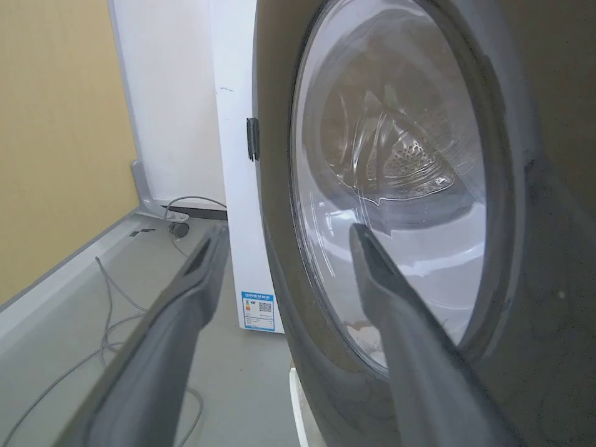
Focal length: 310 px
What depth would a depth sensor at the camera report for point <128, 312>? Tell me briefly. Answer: Somewhere near 80.0 cm.
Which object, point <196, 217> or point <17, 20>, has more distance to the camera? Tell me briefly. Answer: My answer is point <196, 217>.
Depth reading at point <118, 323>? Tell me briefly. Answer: 76.6 cm from the camera.
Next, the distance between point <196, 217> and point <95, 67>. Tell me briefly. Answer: ~59.2 cm
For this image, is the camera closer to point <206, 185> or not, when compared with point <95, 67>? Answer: no
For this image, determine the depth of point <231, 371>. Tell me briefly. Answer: About 65.2 cm.
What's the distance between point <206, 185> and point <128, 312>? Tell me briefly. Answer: Roughly 52.2 cm in a straight line.
